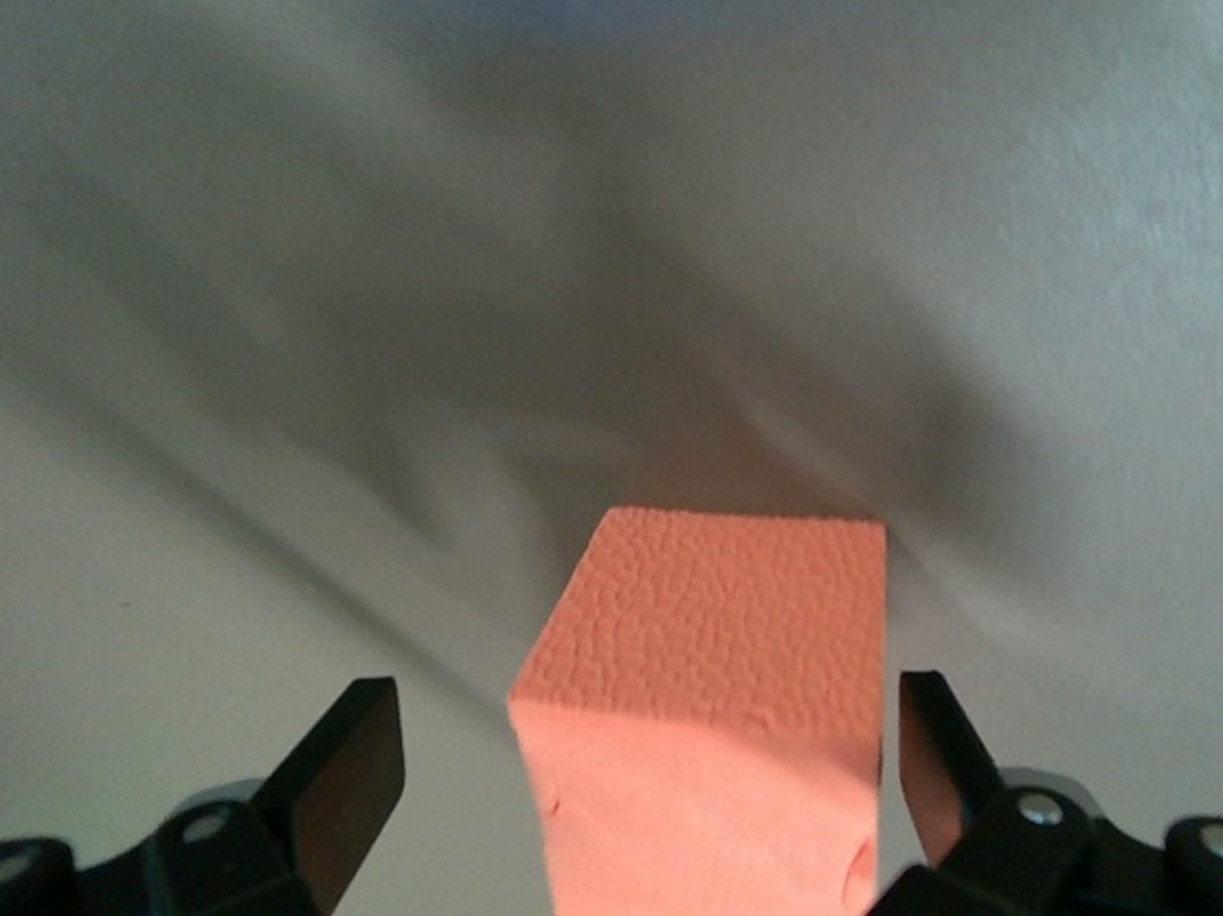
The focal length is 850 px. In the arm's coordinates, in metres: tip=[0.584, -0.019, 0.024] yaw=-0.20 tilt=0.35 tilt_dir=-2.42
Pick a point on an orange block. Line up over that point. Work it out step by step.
Orange block: at (694, 706)
Going straight down, the gripper lands at: (652, 701)
Gap right in the picture: about 0.014 m
Gap up in the picture: about 0.021 m
Picture right, in the arm's axes = (cos(yaw), sin(yaw)) = (cos(-0.20), sin(-0.20)) = (0.980, -0.199)
Picture up, in the arm's axes = (-sin(yaw), cos(yaw)) = (0.199, 0.980)
Move = gap right * picture right + gap up * picture up = 0.014 * (0.980, -0.199) + 0.021 * (0.199, 0.980) = (0.018, 0.018) m
Target = tip + move = (0.584, -0.019) + (0.018, 0.018) = (0.602, -0.001) m
Distance to move = sqrt(0.018^2 + 0.018^2) = 0.025 m
Lined up to begin with (within 0.02 m)? 0.025 >= 0.02, so no
